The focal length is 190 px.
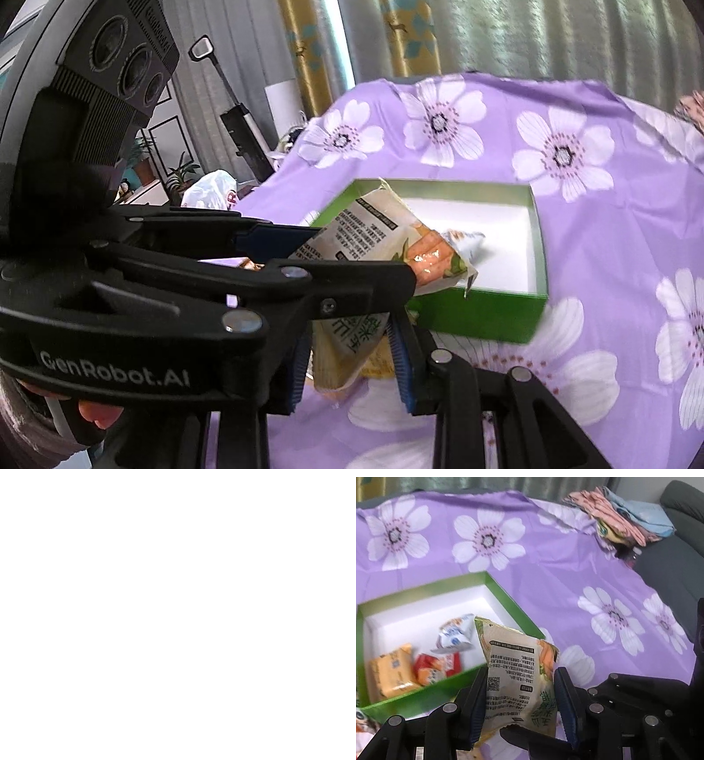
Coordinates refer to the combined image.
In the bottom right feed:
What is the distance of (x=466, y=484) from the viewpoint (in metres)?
0.759

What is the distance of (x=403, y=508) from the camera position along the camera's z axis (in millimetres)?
405

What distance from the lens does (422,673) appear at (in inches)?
9.47

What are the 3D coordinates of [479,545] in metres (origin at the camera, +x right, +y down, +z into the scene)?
(-0.156, -0.230, 0.553)

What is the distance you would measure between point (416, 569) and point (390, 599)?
0.222 meters

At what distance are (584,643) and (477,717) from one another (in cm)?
34.1

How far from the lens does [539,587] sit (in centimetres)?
49.9

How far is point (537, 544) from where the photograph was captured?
604 millimetres

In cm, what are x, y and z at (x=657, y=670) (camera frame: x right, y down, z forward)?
(32.1, 12.9, 38.9)

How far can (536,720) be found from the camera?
108 millimetres

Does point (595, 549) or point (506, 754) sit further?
point (595, 549)

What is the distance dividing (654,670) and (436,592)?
52.2cm

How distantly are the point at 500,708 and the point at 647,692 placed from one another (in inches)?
4.30

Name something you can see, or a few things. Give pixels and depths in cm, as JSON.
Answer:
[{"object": "green box", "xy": [519, 612], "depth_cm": 31.6}, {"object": "cream snack packet", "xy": [518, 674], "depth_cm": 10.7}]

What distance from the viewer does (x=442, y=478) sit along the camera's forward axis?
0.695 metres

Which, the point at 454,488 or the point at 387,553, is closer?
the point at 387,553

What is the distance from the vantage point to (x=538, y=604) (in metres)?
0.449

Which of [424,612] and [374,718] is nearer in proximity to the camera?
[374,718]
